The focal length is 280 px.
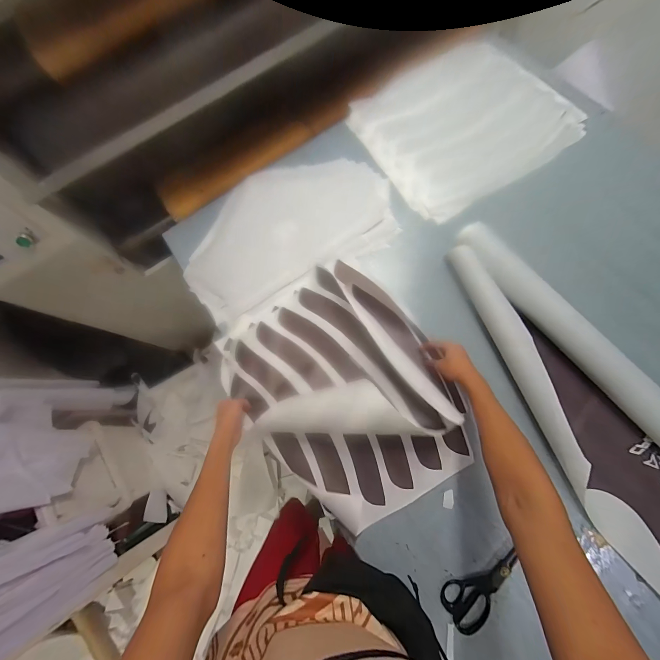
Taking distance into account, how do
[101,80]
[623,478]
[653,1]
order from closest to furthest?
[623,478] < [101,80] < [653,1]

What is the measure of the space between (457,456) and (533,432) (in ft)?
0.561

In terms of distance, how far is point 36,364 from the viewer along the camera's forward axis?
3.516ft

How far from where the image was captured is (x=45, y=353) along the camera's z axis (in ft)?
3.576

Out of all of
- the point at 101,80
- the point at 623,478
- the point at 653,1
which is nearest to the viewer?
the point at 623,478

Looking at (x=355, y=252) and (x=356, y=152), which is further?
(x=356, y=152)

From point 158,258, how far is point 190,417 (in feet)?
2.567

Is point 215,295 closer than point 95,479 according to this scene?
Yes

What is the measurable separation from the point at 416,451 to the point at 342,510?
200mm

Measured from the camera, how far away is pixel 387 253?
73.7 centimetres

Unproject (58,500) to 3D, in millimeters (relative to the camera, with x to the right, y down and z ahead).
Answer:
(-779, 491, 799)

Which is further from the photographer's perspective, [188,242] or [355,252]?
[188,242]

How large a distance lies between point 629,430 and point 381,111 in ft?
3.338

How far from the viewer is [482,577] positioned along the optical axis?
0.547 metres

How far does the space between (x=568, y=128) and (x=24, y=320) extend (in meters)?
1.899

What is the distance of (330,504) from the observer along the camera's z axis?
592 millimetres

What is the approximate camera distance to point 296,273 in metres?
0.728

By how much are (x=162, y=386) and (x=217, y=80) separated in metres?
1.222

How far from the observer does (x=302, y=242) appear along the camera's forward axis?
737 millimetres

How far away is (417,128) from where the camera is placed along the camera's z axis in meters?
0.806

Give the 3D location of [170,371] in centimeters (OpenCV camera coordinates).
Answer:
(-76.7, 20.0, 134.0)

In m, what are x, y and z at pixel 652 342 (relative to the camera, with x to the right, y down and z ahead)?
(1.031, 0.039, 0.889)

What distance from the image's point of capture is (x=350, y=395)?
549 millimetres
